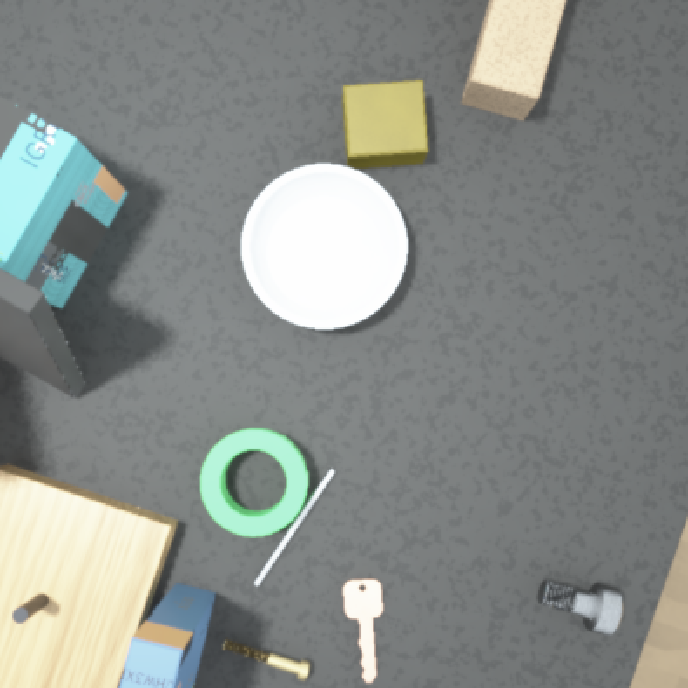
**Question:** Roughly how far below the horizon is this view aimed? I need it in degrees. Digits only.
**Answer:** 86

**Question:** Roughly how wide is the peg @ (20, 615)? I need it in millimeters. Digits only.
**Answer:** 7

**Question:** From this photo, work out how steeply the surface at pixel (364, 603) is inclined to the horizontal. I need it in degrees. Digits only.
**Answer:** 0

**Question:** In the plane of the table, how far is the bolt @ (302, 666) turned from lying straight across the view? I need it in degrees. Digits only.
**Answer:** 18

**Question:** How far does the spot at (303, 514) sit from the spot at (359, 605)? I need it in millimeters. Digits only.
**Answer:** 52

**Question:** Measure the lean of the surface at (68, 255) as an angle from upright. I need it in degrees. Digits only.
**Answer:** 0

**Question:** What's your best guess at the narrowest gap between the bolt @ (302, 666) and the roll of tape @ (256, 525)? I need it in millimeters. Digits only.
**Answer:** 54

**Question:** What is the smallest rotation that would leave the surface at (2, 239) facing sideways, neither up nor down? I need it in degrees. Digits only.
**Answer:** 90

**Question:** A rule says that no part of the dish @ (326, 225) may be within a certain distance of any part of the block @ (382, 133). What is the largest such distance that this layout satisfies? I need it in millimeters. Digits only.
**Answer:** 5

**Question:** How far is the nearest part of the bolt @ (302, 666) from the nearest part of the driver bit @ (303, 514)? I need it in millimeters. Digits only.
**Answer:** 28

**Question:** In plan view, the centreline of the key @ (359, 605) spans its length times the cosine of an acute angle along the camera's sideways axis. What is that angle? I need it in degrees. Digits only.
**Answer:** 86

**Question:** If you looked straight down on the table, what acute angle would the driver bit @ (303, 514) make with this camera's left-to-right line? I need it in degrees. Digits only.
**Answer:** 56

